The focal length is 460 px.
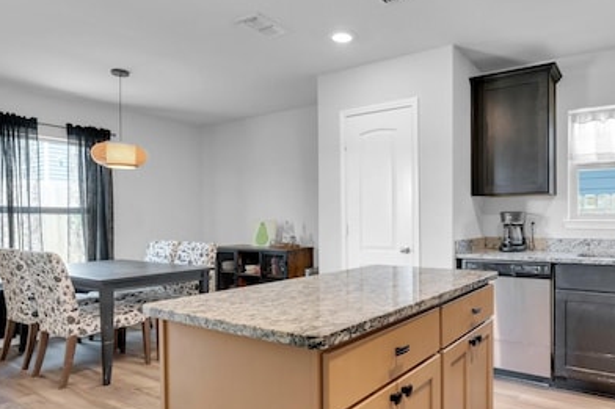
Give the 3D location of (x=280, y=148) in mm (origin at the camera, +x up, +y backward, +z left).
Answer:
(692, -5921, 297)

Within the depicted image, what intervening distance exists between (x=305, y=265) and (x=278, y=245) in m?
0.43

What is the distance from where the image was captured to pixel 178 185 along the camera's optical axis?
644 cm

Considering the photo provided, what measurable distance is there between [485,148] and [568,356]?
1.71m

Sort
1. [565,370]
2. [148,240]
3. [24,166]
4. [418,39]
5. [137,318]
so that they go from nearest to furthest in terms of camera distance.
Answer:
[565,370] → [418,39] → [137,318] → [24,166] → [148,240]

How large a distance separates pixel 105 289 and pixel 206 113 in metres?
3.08

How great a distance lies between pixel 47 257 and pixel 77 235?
209cm

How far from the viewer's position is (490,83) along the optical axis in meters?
3.52

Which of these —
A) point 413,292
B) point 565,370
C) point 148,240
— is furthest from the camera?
point 148,240

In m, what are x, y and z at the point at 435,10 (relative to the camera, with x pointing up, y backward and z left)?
(1.22, -2.87, -0.82)

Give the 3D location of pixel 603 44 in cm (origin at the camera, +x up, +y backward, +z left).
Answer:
(120, -317, -221)

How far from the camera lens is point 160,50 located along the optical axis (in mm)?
3875

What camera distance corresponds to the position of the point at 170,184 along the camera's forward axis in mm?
6355

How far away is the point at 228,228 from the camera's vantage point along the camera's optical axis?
646 centimetres

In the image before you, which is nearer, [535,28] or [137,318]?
[535,28]

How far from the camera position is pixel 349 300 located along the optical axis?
1511mm

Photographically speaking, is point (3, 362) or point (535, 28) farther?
point (3, 362)

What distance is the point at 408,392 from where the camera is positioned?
137 cm

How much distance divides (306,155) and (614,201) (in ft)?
11.2

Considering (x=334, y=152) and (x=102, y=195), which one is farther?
(x=102, y=195)

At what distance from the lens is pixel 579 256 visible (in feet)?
9.49

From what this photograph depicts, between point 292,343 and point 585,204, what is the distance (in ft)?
10.5

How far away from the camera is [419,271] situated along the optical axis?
223 cm
